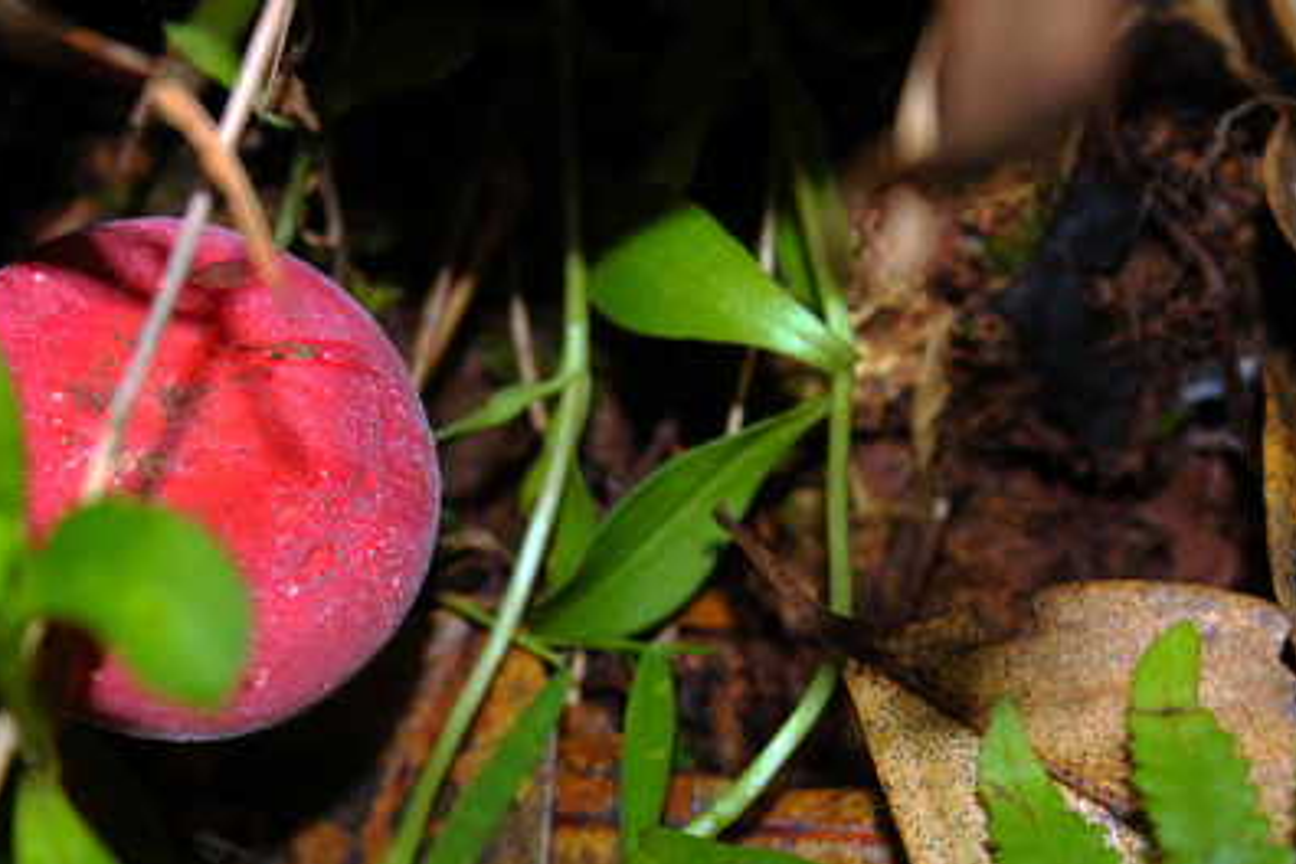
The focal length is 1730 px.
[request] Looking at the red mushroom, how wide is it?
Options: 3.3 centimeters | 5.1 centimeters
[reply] 5.1 centimeters
